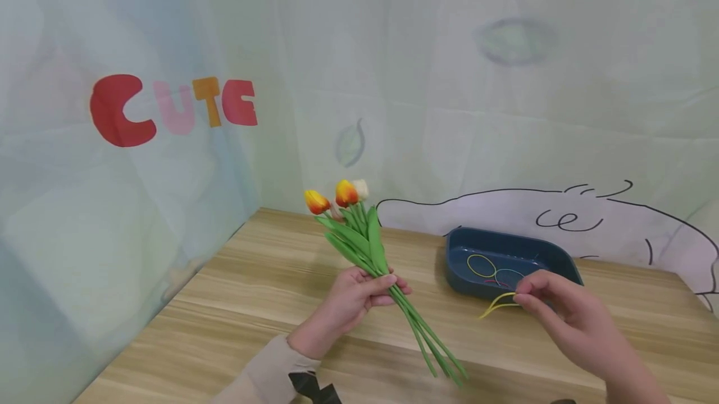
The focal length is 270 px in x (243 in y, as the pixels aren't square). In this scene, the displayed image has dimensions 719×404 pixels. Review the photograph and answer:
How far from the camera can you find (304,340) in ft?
1.059

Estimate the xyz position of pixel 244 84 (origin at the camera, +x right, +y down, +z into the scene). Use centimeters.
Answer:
(-24.2, -25.1, 52.6)

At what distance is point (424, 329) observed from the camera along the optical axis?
351mm

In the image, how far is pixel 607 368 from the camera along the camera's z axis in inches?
9.55

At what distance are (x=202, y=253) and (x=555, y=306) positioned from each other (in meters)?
0.592

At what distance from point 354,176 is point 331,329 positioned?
14.63 inches

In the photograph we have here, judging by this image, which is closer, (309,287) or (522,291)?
(522,291)

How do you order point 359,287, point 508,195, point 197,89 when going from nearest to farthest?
point 359,287 < point 197,89 < point 508,195

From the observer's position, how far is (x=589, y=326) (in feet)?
0.823

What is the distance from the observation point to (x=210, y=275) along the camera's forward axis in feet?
1.757

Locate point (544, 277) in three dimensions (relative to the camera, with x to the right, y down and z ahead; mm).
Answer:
(178, 86, 281)

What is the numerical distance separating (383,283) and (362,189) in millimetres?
165

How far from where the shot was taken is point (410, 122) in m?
0.522

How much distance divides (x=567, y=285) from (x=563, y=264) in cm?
34.3

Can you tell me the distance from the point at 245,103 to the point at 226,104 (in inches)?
1.40

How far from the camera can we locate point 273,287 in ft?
1.707

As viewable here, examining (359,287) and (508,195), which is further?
(508,195)

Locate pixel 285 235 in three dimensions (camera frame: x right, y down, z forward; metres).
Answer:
(-0.198, 0.087, 0.642)

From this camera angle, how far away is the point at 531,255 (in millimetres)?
616

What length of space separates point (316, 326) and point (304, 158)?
408 millimetres

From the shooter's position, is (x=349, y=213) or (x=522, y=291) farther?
(x=349, y=213)

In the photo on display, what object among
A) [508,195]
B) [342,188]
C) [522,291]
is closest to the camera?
[522,291]

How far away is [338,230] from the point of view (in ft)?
1.250
